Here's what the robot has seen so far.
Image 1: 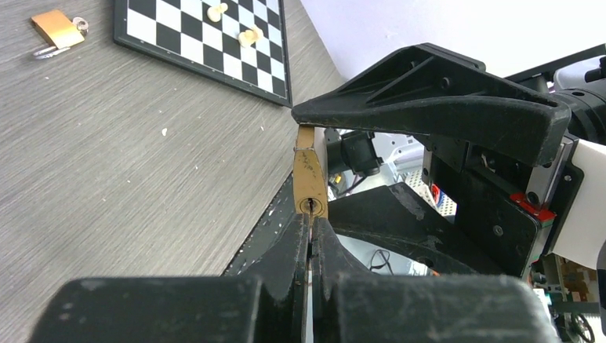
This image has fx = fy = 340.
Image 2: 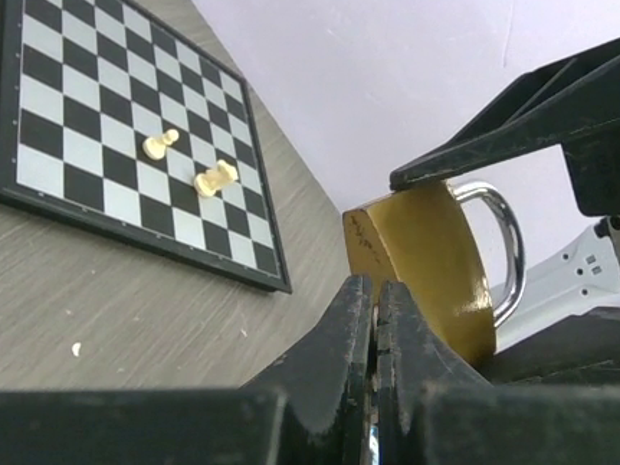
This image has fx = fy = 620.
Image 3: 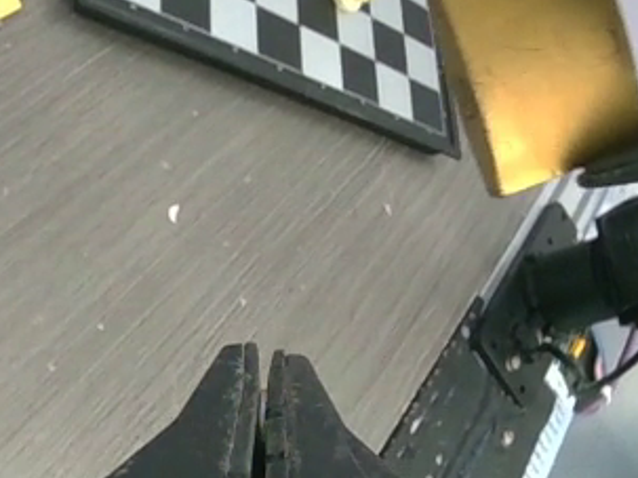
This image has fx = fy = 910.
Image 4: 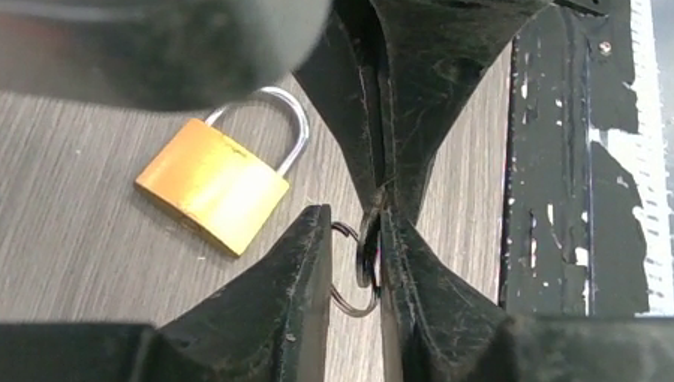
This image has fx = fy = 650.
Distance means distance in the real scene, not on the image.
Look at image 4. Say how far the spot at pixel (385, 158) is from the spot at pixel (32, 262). Roughly 0.24 m
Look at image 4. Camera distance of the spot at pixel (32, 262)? Roughly 0.32 m
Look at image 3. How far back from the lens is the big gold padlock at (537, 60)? Roughly 0.26 m
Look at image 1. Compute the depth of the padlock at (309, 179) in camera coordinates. Roughly 0.17 m
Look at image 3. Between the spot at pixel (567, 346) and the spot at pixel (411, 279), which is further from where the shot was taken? The spot at pixel (567, 346)
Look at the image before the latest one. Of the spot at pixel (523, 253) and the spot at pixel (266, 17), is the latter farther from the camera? No
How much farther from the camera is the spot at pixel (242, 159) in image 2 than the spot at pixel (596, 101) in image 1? 0.55 m
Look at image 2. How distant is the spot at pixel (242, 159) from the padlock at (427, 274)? Roughly 0.56 m
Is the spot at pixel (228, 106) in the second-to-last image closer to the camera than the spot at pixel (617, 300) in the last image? No
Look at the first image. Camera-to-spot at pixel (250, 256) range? Roughly 0.51 m
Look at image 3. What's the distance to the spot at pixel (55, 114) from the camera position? Roughly 0.46 m
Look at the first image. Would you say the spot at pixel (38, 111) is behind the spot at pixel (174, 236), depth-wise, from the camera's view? No
